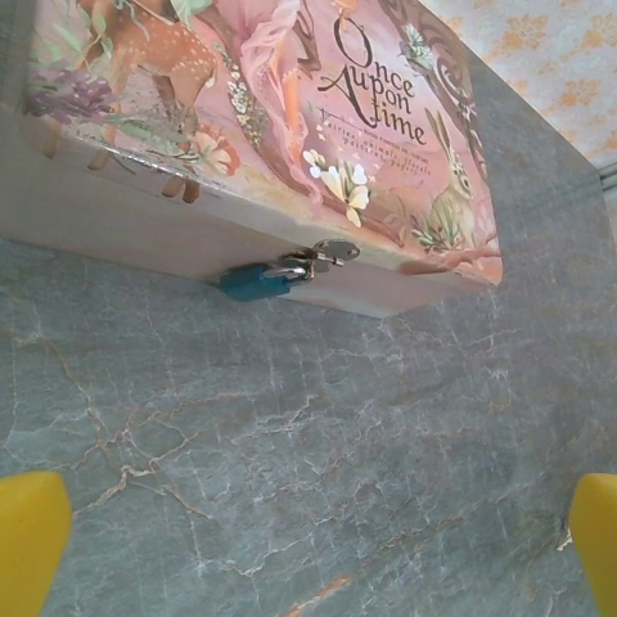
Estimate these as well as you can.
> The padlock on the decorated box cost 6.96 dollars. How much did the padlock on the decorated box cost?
6.96 dollars
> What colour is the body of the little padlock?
The padlock's body is teal blue.
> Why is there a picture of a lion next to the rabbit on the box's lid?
There's no lion visible; it's a spotted deer
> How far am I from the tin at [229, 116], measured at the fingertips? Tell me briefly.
Straight-line range from the fingertips to the tin at [229, 116]: 14 centimeters.
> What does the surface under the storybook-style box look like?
Grey, veined, marble-like surface
